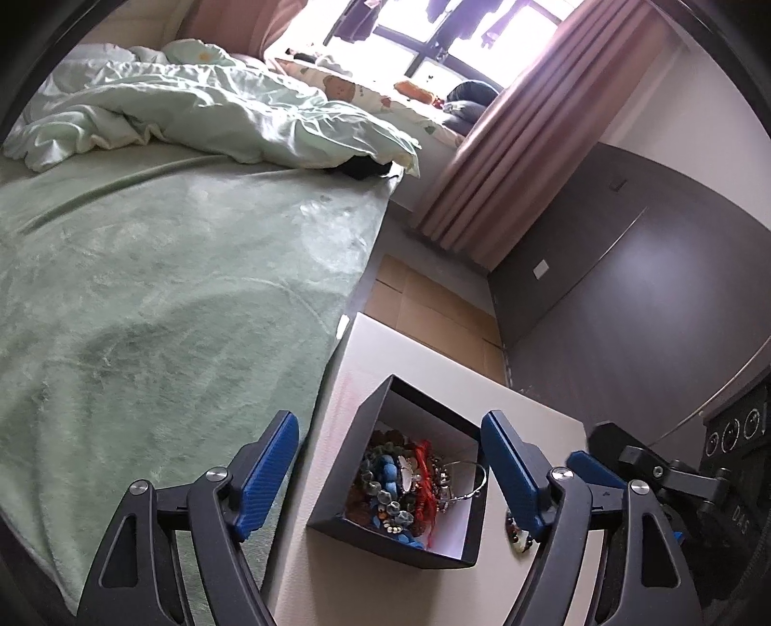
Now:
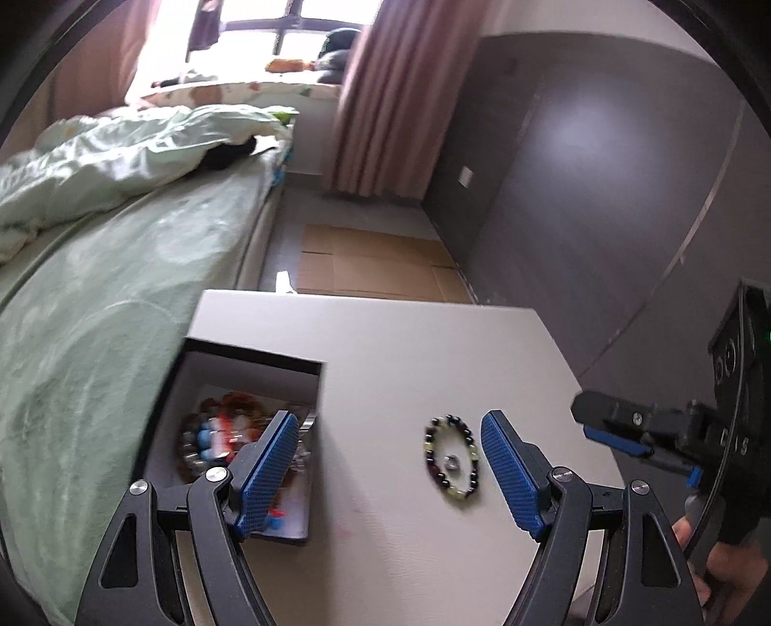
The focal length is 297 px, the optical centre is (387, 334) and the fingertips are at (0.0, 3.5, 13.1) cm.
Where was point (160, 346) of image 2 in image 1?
[311, 351]
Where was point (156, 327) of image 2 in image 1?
[308, 329]
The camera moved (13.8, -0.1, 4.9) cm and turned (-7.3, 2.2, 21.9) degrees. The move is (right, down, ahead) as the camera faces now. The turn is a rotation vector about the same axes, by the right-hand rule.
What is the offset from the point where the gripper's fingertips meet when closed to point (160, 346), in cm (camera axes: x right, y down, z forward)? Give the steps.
Same point in image 1: (311, 351)
Lens distortion: too large to triangulate
Depth by eye ≈ 21.9 cm
Right of the camera ≈ -21.4 cm
Down from the camera ≈ 1.1 cm
Offset = (right, down, depth) − fingertips = (-21.4, 1.1, 21.9) − (0.0, 3.5, 13.1) = (-21.4, -2.4, 8.8) cm
Is that point where the fingertips would close? no
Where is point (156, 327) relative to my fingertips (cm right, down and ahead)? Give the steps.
Same point in image 1: (308, 329)
Lens distortion: too large to triangulate
Depth by eye ≈ 22.9 cm
Right of the camera ≈ -22.9 cm
Down from the camera ≈ -0.7 cm
Offset = (right, down, depth) − fingertips = (-22.9, -0.7, 22.9) − (0.0, 3.5, 13.1) = (-22.9, -4.2, 9.8) cm
Is that point where the fingertips would close? no
